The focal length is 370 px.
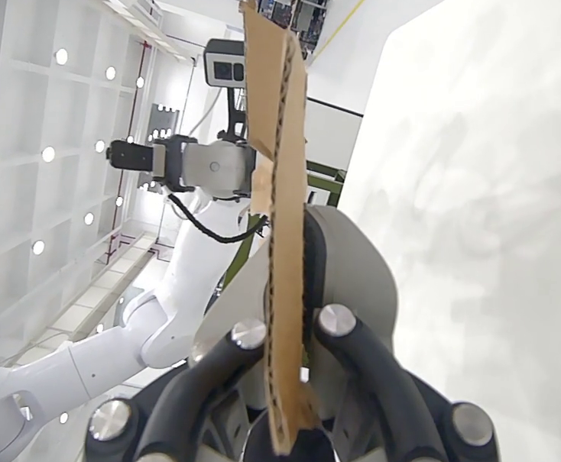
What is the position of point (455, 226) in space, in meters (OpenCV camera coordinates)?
(0.158, -0.006, 0.319)

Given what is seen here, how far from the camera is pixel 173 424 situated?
0.217 feet

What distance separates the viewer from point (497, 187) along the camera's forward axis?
273 millimetres

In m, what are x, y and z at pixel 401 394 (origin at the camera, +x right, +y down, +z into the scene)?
(0.023, 0.031, 0.069)

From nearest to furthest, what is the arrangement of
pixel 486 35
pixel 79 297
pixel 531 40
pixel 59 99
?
pixel 531 40
pixel 486 35
pixel 59 99
pixel 79 297

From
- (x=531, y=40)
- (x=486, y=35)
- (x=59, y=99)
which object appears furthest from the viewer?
(x=59, y=99)

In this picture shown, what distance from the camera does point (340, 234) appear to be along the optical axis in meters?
0.11

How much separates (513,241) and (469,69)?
19.2 cm

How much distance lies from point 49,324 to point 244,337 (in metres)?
7.03

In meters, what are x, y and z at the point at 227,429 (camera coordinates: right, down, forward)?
(-0.012, 0.042, 0.078)

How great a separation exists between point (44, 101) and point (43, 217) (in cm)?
166.1

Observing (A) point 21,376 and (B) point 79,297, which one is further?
(B) point 79,297

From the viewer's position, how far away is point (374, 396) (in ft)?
0.23

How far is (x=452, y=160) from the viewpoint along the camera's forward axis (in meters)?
0.34

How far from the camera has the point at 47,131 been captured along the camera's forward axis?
5052 mm

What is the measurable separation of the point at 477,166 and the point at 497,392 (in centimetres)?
18.3

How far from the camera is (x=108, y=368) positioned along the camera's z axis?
0.53 m

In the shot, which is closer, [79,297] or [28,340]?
[28,340]

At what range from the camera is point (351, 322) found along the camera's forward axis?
8.4 cm

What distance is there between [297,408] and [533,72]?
0.980ft

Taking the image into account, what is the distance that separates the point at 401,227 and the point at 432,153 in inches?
3.64

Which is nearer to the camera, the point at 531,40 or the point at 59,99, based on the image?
the point at 531,40

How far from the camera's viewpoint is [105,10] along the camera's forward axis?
522.8cm
